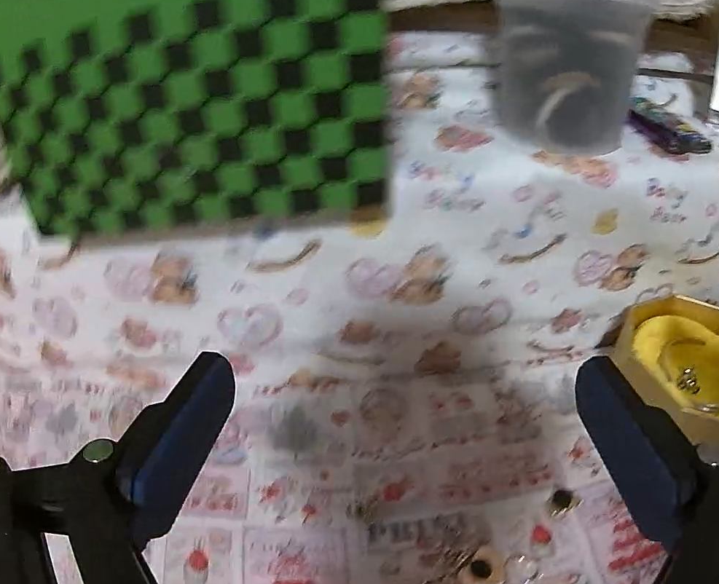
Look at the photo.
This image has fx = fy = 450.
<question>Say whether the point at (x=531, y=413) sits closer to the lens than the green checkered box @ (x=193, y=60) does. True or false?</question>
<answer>false</answer>
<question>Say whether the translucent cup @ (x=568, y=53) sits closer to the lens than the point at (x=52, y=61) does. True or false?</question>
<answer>false</answer>
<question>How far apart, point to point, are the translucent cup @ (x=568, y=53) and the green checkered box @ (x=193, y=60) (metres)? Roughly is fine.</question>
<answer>The distance is about 0.17 m.</answer>
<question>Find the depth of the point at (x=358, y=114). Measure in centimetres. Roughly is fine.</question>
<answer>Estimated at 15 cm.</answer>
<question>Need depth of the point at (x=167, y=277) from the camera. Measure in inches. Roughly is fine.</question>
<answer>That's 9 in.</answer>
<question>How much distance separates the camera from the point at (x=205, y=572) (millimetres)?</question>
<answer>About 186 mm from the camera.</answer>
